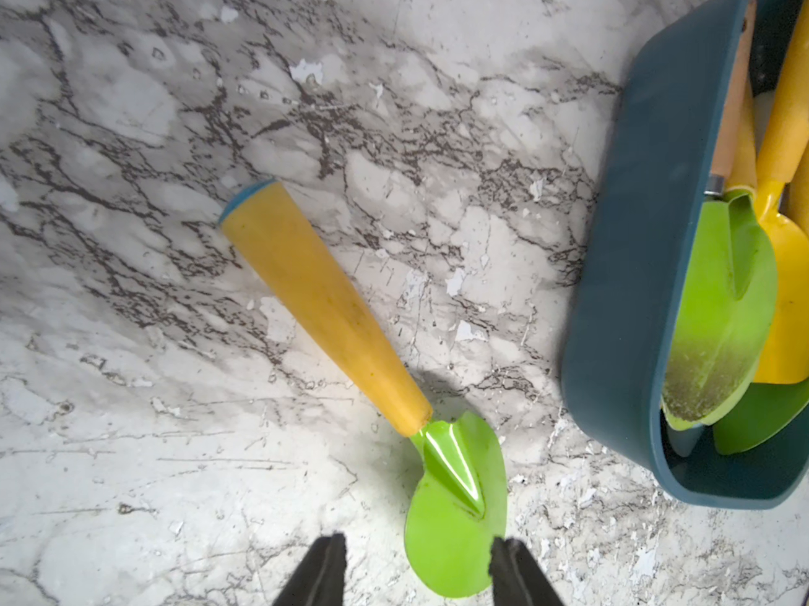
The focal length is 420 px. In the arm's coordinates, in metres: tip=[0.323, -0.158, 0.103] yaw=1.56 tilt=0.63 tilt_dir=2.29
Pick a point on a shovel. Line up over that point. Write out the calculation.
Shovel: at (324, 303)
Spot straight below the gripper: (312, 438)
Error right in the picture ~ -0.003 m
Error up in the picture ~ 0.053 m
Picture right, in the arm's axes = (cos(yaw), sin(yaw)) = (cos(1.56), sin(1.56)) = (0.011, 1.000)
Picture up, in the arm's axes = (-sin(yaw), cos(yaw)) = (-1.000, 0.011)
Move = error right * picture right + error up * picture up = -0.003 * (0.011, 1.000) + 0.053 * (-1.000, 0.011) = (-0.053, -0.002) m
Target = tip + move = (0.323, -0.158) + (-0.053, -0.002) = (0.270, -0.160) m
Distance to move = sqrt((-0.053)**2 + (-0.002)**2) = 0.053 m
Lined up to begin with (within 0.02 m)? 0.053 >= 0.02, so no
